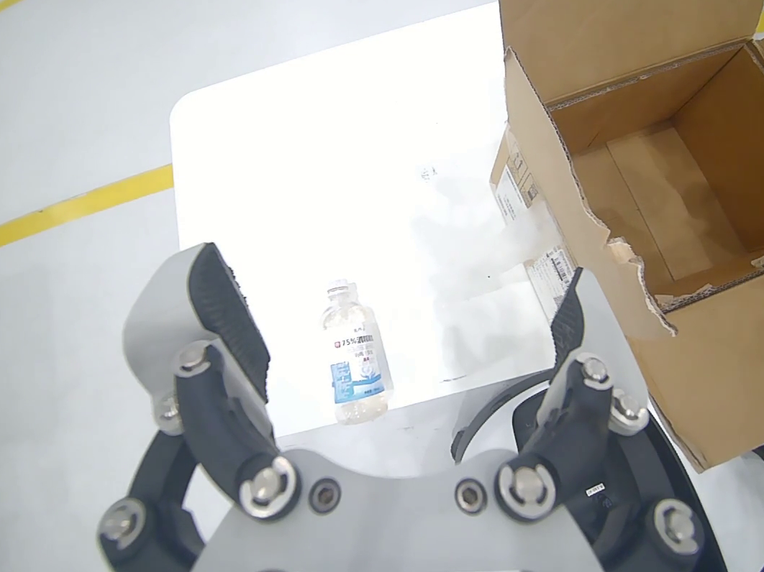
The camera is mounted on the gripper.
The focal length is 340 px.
<question>How wide does the bottle at (356, 358) measure in cm? Tell me briefly.</question>
<answer>Around 7.6 cm across.</answer>
<question>Let me know the length of the bottle at (356, 358). Give it in cm. Tell me briefly.</question>
<answer>Roughly 17.9 cm at its longest.</answer>
<question>Could you estimate how far the bottle at (356, 358) is from the camera in cm? Tell me briefly.</question>
<answer>Approximately 42.1 cm.</answer>
